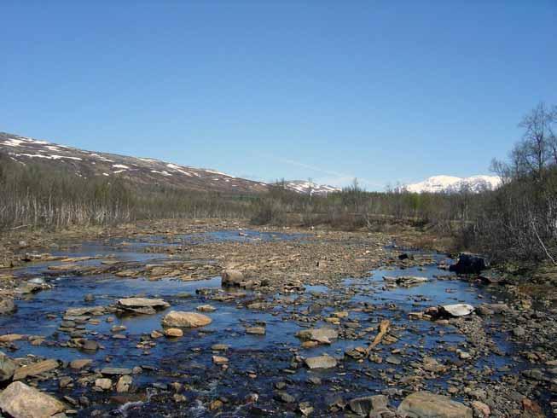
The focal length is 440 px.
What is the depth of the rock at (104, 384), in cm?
857.0
